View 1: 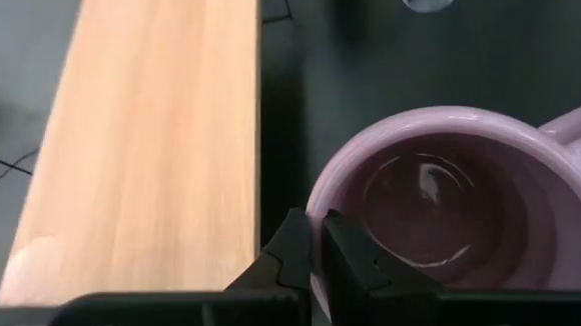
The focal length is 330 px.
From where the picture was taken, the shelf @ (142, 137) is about 26.0cm away.
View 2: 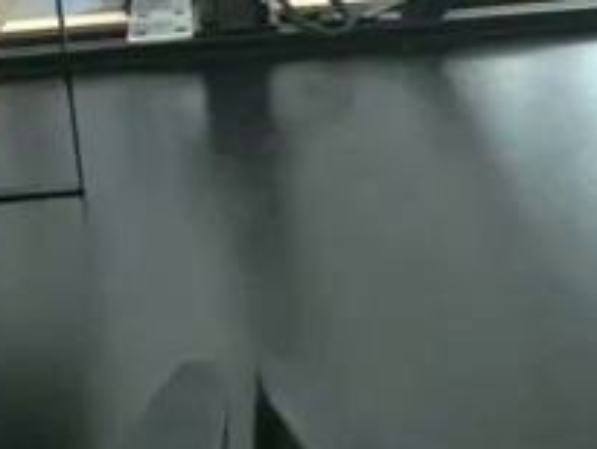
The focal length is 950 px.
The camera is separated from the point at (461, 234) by 46.8cm.
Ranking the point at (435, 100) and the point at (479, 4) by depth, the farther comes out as the point at (479, 4).
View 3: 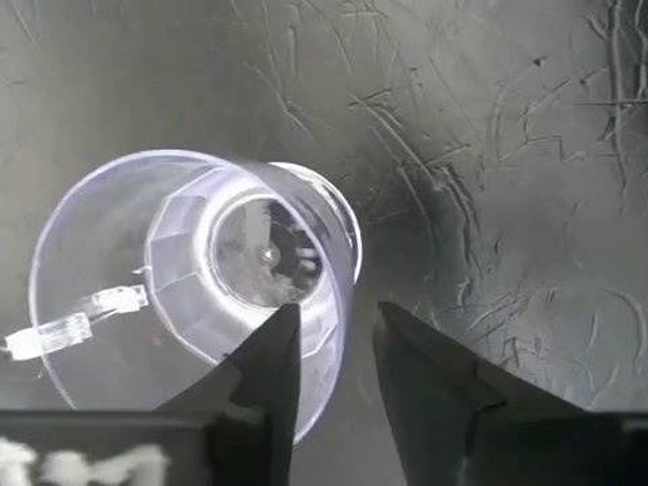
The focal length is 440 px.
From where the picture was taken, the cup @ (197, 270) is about 17.0cm away.
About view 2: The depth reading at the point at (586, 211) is 48.6cm.
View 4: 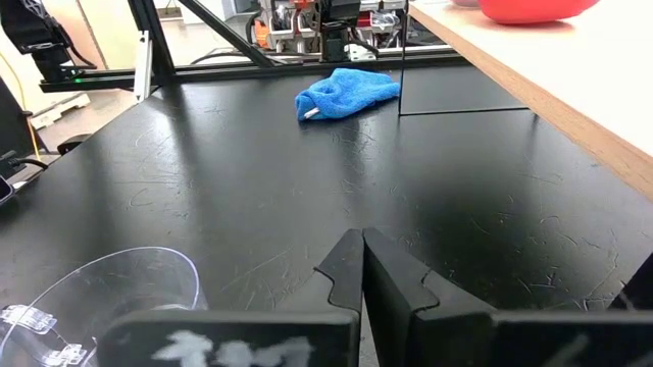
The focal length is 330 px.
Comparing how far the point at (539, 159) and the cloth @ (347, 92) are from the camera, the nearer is the point at (539, 159).
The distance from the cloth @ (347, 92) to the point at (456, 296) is 47.0cm.
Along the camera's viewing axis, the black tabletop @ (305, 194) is 33.7cm out.
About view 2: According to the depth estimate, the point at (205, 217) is 49.2cm from the camera.
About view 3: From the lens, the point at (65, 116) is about 17.8cm away.
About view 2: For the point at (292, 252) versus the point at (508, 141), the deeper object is the point at (508, 141).
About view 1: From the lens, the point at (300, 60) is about 44.5cm away.
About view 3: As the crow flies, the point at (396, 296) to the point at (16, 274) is 17.6cm.
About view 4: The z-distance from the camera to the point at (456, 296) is 6.0cm.
